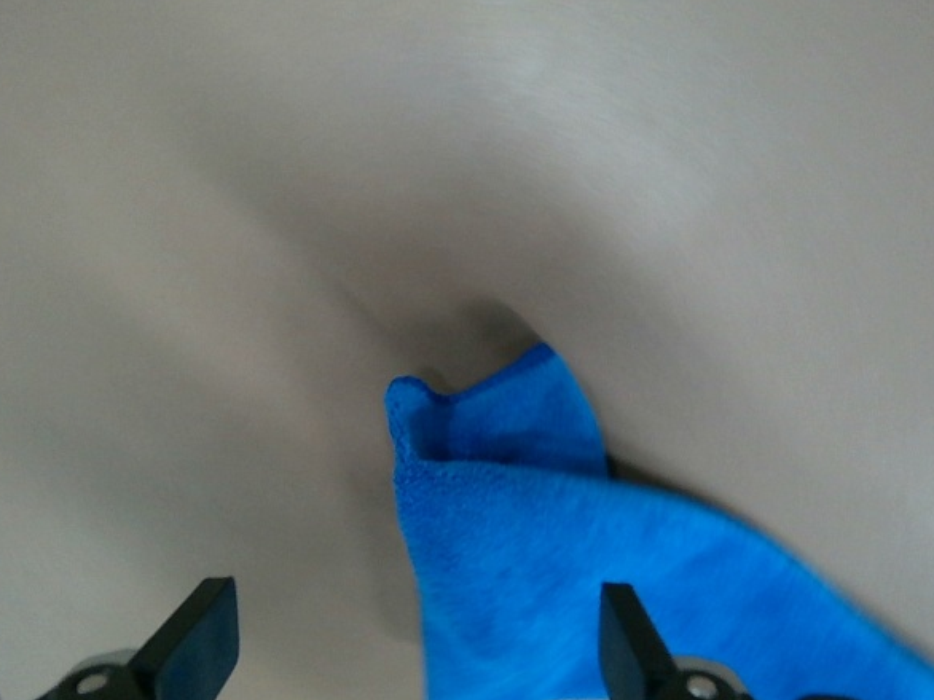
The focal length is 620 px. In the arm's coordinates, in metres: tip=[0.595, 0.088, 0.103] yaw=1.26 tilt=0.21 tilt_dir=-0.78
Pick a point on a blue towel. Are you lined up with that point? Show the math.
Blue towel: at (518, 523)
Where the gripper would land: (442, 513)
Error right in the image ≈ 0.025 m
Error up in the image ≈ -0.010 m
Image right, in the arm's axes = (cos(yaw), sin(yaw)) = (cos(1.26), sin(1.26)) = (0.306, 0.952)
Image up, in the arm's axes = (-sin(yaw), cos(yaw)) = (-0.952, 0.306)
Move = error right × image right + error up × image up = 0.025 × (0.306, 0.952) + (-0.010) × (-0.952, 0.306) = (0.017, 0.021) m
Target = tip + move = (0.595, 0.088) + (0.017, 0.021) = (0.612, 0.109) m
Length of the move = √(0.017² + 0.021²) = 0.027 m
Lined up (within 0.02 m)? 0.027 ≥ 0.02, so no
